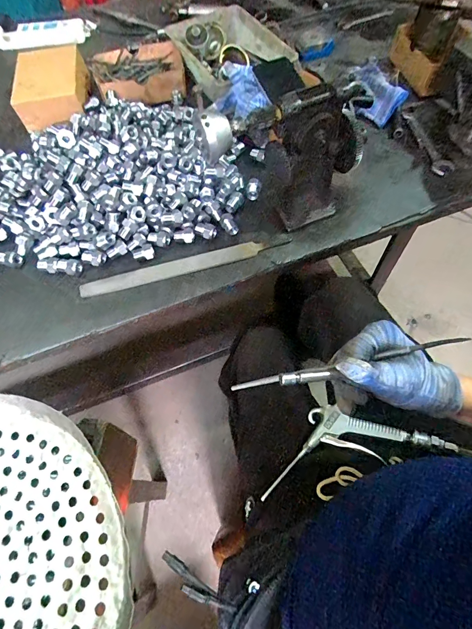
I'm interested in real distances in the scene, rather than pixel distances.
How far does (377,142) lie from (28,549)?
0.77 meters

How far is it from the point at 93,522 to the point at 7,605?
0.11 m

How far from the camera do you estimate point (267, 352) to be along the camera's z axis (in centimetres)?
59.9

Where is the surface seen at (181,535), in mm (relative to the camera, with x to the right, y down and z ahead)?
(-132, 540, 836)

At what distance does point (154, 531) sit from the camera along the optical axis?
0.83 metres

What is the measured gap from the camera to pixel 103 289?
0.47 m

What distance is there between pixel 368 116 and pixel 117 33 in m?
0.65

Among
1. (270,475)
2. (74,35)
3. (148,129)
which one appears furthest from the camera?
(74,35)

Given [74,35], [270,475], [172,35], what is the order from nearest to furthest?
[270,475]
[172,35]
[74,35]

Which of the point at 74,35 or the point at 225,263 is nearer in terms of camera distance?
the point at 225,263

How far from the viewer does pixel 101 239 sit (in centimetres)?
47.6

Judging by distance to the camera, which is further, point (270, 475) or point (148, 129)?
point (148, 129)

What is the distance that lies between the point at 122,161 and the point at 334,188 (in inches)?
12.75

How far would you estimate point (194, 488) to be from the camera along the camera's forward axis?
884 mm

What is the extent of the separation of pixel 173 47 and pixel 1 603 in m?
0.93

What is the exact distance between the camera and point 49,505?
39.7 cm

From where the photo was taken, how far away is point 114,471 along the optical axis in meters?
0.52

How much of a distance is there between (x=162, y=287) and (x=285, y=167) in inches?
9.17

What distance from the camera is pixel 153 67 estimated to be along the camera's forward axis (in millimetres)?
694

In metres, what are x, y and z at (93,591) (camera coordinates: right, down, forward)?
(-0.147, 0.285, 0.353)

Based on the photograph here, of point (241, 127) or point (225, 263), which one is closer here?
point (241, 127)

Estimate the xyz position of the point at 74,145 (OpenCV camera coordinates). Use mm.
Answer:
(-232, -243, 486)

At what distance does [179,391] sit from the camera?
0.97m
